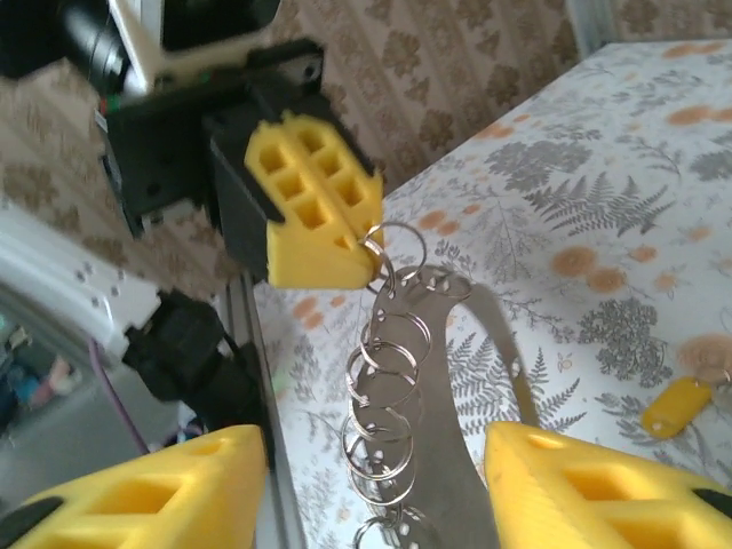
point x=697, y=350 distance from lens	0.297m
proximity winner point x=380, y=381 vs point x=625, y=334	Point x=380, y=381
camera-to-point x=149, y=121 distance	0.146m
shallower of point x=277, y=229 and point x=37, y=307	Point x=277, y=229
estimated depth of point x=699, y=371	0.287m
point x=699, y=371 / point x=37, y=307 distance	0.819m
